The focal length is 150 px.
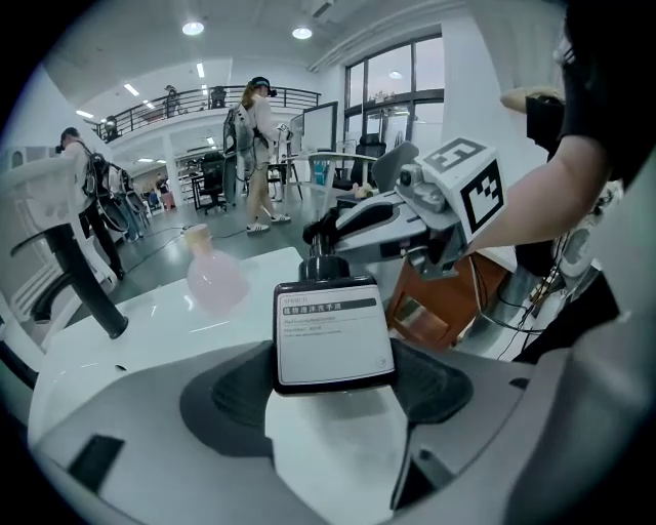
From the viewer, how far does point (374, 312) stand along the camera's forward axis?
82mm

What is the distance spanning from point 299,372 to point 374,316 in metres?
0.054

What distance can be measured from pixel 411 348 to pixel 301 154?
1.508 m

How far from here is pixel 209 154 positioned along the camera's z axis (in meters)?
2.165

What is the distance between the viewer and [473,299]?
46.8cm

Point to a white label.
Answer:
(334, 332)

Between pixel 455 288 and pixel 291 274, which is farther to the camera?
pixel 455 288

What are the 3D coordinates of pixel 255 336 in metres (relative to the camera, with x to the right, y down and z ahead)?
(-0.085, 0.082, 0.159)

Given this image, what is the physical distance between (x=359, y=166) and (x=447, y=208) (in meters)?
2.160

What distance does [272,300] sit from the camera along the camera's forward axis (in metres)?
0.203

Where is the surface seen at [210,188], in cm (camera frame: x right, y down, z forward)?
(-224.1, -144.6, 231.1)

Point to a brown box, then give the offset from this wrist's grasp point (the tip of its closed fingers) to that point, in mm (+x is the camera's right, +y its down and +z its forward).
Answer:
(431, 301), offset (463, 119, 534)

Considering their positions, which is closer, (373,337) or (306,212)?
(373,337)

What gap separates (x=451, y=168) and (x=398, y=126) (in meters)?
4.805

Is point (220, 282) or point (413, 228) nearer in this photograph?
point (413, 228)

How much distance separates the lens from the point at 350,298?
0.281 feet

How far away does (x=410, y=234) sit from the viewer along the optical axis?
5.00 inches

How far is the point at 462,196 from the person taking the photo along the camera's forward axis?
9.5cm

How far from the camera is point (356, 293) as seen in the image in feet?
0.284
